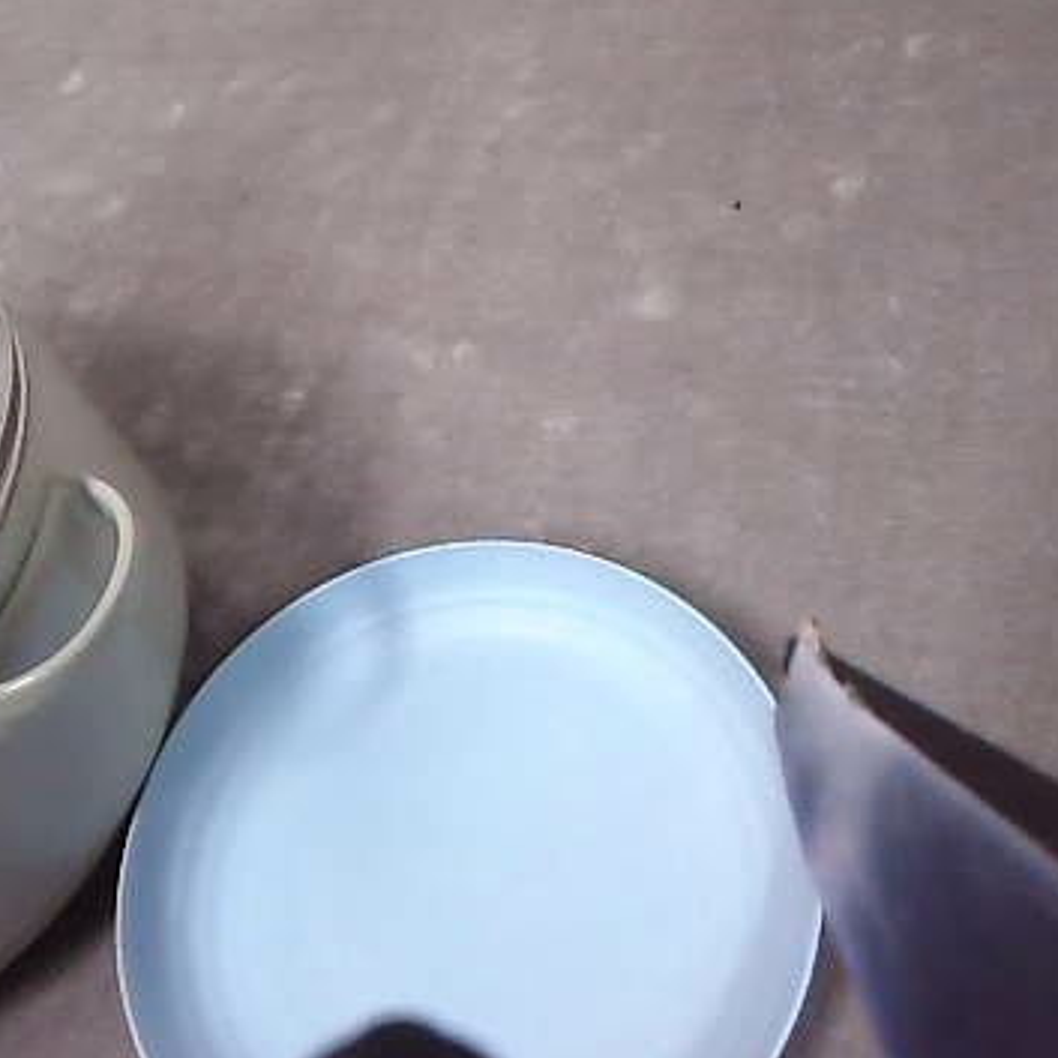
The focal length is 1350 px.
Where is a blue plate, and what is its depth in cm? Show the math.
Position in the image: (472, 804)
Opposite edges: (467, 543), (467, 1044)
Size in pixels = 1044 - 543 = 501 px
Physical size ≈ 14.6 cm
Depth = focal length × physical size / size in pixels = 1350 × 14.6 / 501 = 39.3 cm
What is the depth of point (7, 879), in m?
0.377
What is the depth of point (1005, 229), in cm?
48.1
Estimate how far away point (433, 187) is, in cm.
58.6
